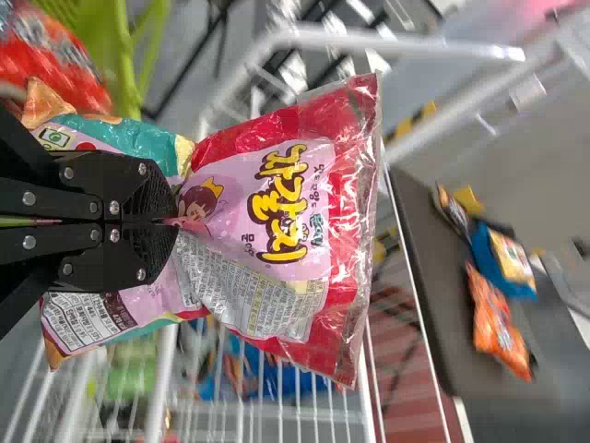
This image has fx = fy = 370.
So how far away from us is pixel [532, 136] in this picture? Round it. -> Approx. 147 cm.
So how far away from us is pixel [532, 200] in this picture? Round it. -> Approx. 160 cm.
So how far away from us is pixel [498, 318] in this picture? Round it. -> Approx. 112 cm.
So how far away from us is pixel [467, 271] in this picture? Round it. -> Approx. 121 cm.
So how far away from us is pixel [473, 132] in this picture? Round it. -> Approx. 165 cm.
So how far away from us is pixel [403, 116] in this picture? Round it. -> Approx. 208 cm.
